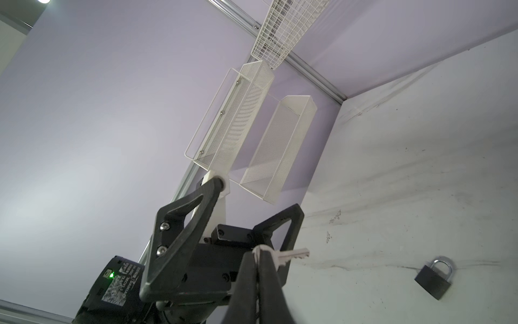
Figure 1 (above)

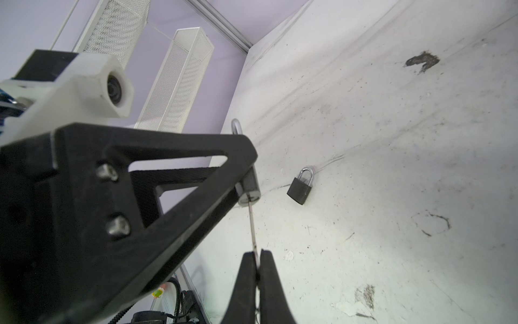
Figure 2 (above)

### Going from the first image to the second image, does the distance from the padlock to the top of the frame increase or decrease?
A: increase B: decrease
B: decrease

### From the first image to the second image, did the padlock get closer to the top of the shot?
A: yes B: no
A: yes

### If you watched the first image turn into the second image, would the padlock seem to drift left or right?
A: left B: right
A: left

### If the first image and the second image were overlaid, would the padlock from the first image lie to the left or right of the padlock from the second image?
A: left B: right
B: right

